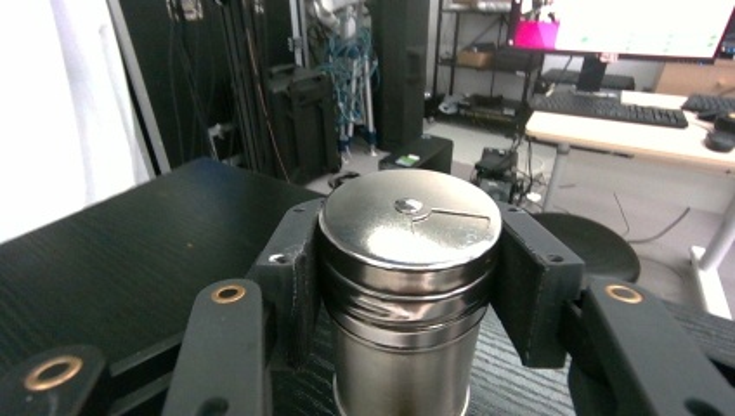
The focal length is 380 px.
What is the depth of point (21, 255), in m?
0.225
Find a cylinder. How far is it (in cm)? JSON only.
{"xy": [409, 222], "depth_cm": 8.2}
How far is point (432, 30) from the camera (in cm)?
284.1
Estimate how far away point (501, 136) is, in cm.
275.7
